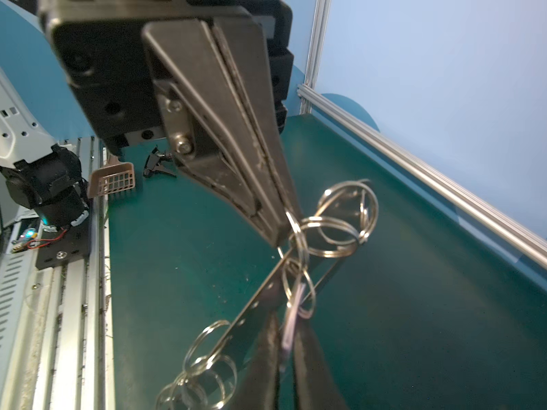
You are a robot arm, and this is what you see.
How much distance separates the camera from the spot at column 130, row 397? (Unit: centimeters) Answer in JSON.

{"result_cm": 30.1}

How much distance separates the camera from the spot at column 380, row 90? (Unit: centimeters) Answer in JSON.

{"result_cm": 64.5}

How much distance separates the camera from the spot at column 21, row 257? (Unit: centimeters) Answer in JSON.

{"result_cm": 40.9}

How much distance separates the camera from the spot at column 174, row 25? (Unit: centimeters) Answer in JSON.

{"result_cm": 7.8}

